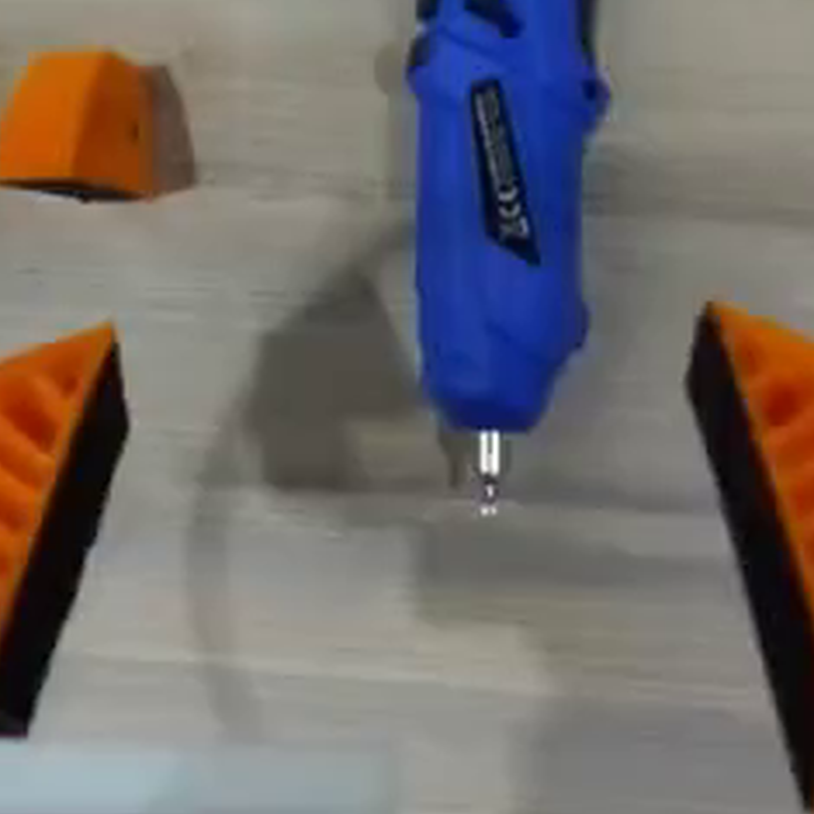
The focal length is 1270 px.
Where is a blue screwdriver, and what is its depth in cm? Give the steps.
Position in the image: (503, 60)
Edges: (414, 100), (608, 93)
Size in pixels = sqrt((608 - 414)^2 + (100 - 93)^2) = 194 px
Real size: about 5.6 cm
Depth = focal length * real size / size in pixels = 1270 * 5.6 / 194 = 36.7 cm
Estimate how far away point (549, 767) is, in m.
0.385
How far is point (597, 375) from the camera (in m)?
0.383
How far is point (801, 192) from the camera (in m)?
0.380
